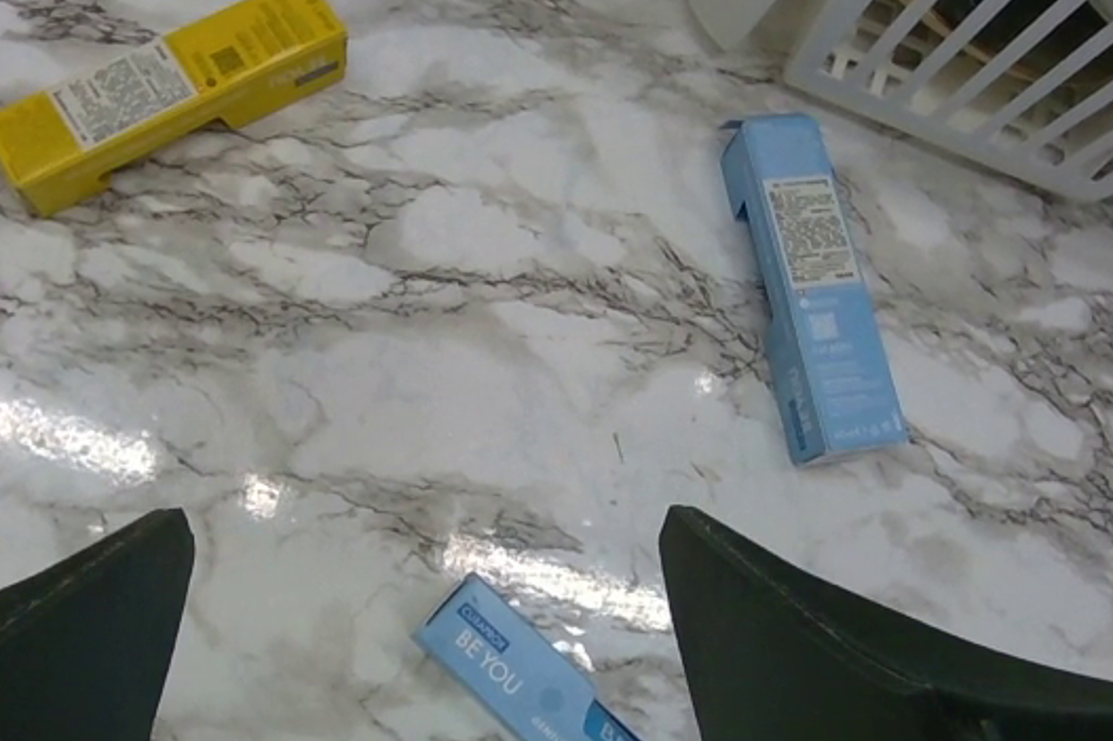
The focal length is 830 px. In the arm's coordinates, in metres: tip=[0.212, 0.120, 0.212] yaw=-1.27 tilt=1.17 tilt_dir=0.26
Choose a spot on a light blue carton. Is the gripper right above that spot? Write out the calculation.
Light blue carton: pixel (476, 636)
Going straight down, the gripper lands at: (394, 613)
Gap right in the image: about 0.029 m
Gap up in the image: about -0.011 m
Image right, in the arm's axes = (cos(yaw), sin(yaw)) = (cos(-1.27), sin(-1.27)) = (0.296, -0.955)
Image up, in the arm's axes = (-sin(yaw), cos(yaw)) = (0.955, 0.296)
Move = gap right * image right + gap up * image up = 0.029 * (0.296, -0.955) + (-0.011) * (0.955, 0.296) = (-0.002, -0.031) m
Goal = tip + move = (0.212, 0.120) + (-0.002, -0.031) = (0.210, 0.089) m
Distance to move = sqrt((-0.002)^2 + (-0.031)^2) = 0.031 m
Lined up (within 0.02 m)? 0.031 >= 0.02, so no
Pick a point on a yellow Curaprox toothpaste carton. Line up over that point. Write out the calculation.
Yellow Curaprox toothpaste carton: pixel (235, 66)
Going straight down, the gripper lands at: (394, 613)
Gap right in the image: about -0.073 m
Gap up in the image: about 0.229 m
Image right, in the arm's axes = (cos(yaw), sin(yaw)) = (cos(-1.27), sin(-1.27)) = (0.296, -0.955)
Image up, in the arm's axes = (-sin(yaw), cos(yaw)) = (0.955, 0.296)
Move = gap right * image right + gap up * image up = -0.073 * (0.296, -0.955) + 0.229 * (0.955, 0.296) = (0.197, 0.137) m
Goal = tip + move = (0.212, 0.120) + (0.197, 0.137) = (0.409, 0.257) m
Distance to move = sqrt(0.197^2 + 0.137^2) = 0.240 m
Lined up before moving (within 0.02 m)? 0.240 >= 0.02, so no
